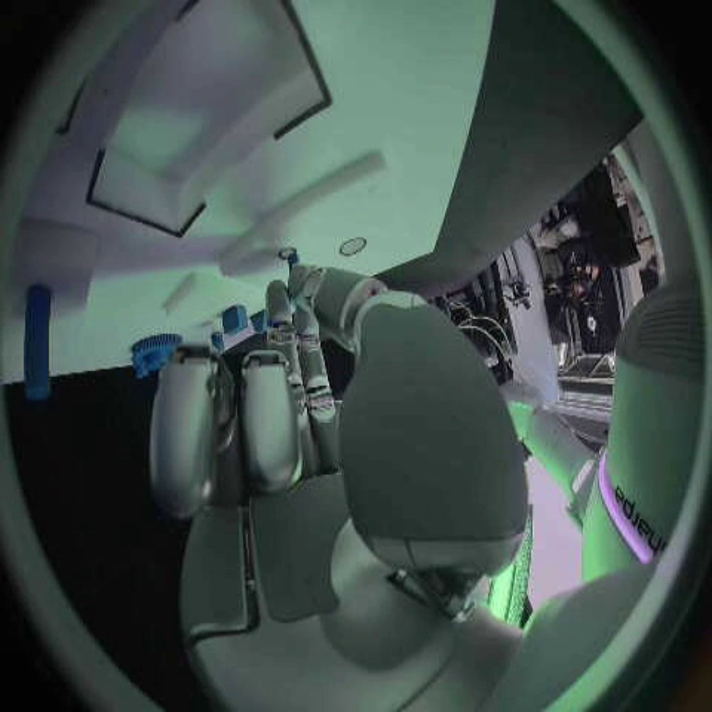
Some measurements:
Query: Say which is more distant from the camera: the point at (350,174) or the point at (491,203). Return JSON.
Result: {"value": "point at (491,203)"}
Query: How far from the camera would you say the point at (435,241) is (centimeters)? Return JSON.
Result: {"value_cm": 19.8}
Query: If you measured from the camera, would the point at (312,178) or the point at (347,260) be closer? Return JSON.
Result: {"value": "point at (312,178)"}
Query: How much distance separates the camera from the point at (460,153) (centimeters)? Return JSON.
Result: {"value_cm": 8.6}
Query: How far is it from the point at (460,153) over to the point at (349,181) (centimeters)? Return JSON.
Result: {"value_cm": 7.1}
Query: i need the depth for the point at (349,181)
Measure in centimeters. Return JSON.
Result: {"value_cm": 8.8}
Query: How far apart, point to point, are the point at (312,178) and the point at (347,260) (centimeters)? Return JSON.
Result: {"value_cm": 9.1}
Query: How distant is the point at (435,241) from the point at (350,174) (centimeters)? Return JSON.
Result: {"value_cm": 15.0}
